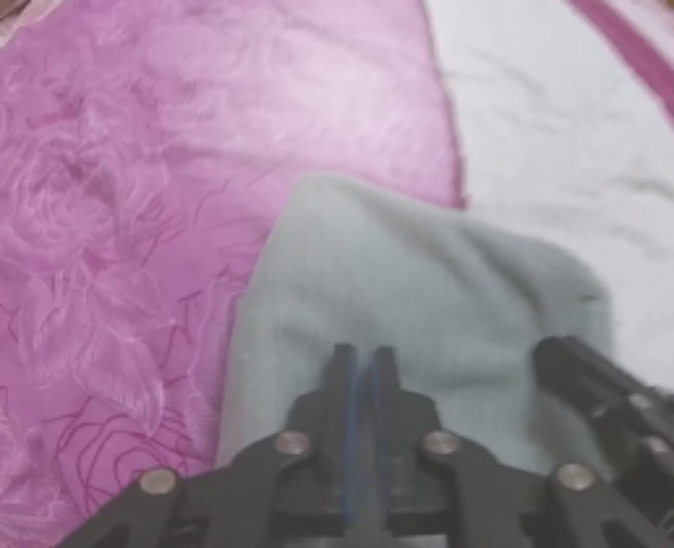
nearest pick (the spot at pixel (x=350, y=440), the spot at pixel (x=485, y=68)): spot at pixel (x=350, y=440)
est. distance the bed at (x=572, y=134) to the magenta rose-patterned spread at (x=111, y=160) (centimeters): 31
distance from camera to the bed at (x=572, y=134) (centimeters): 28
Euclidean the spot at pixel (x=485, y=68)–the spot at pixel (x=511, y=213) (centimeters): 18
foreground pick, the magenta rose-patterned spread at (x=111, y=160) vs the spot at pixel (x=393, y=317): spot at pixel (x=393, y=317)
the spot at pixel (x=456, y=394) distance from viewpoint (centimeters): 13
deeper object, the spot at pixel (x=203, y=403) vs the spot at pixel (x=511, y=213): spot at pixel (x=511, y=213)
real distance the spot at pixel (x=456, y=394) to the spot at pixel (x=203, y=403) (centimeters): 8
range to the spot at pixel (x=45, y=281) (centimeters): 15
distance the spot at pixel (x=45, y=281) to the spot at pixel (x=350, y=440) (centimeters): 14
